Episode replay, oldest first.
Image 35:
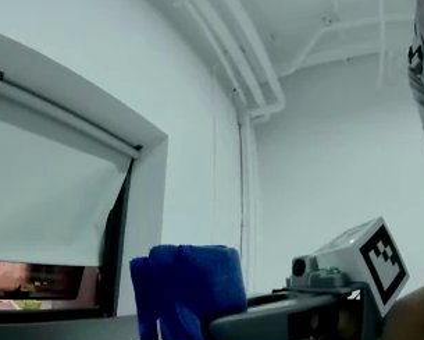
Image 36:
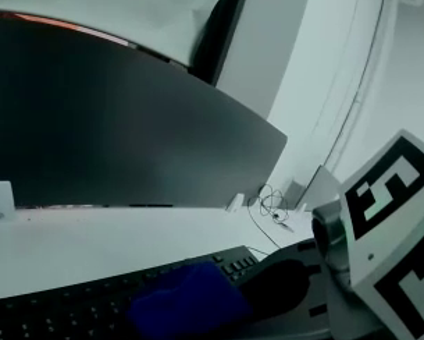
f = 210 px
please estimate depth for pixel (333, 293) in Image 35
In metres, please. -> 0.138 m.
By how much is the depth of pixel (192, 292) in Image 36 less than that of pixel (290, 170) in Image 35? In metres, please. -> 1.895 m.
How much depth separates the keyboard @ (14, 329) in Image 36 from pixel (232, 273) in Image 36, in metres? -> 0.206 m.
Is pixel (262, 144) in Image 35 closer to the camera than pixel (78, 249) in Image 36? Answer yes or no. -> No.
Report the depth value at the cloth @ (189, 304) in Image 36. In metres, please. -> 0.128 m.
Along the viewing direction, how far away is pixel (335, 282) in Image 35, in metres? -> 0.143 m.
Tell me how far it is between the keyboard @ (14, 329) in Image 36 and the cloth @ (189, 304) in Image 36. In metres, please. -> 0.135 m.
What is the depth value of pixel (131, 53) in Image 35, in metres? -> 0.949 m.
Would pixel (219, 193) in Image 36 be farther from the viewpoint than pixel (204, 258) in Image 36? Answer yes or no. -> Yes.
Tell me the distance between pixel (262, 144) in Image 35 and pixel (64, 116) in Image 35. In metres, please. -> 1.866 m.
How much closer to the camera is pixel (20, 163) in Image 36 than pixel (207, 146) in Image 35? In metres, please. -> 1.229 m.
